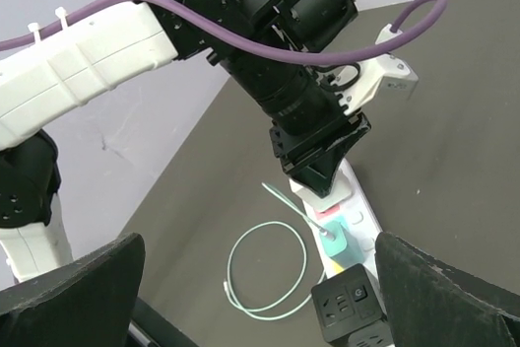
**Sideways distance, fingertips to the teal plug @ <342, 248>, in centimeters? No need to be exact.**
8 centimeters to the right to line up with the teal plug @ <342, 248>.

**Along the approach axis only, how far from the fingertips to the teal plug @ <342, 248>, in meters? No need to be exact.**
That'd be 0.13 meters.

